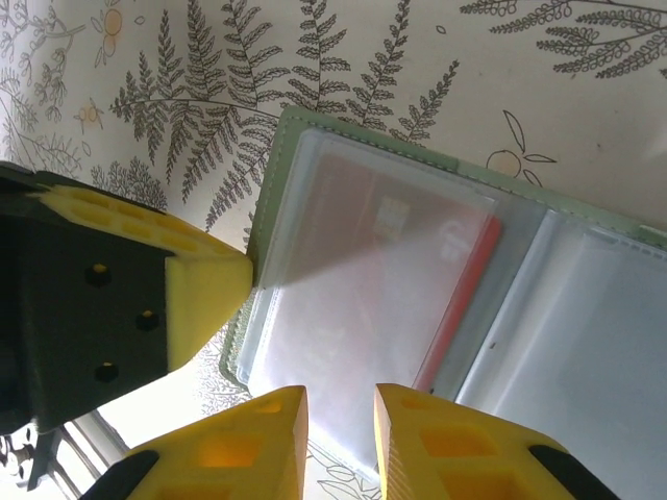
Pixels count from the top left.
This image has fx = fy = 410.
The estimated depth of pixel (439, 431) from the camera is 0.07 m.
The distance between the lens and pixel (247, 63) is 0.14 m.
The picture puts the red credit card seen at (391, 271) at a depth of 0.12 m.
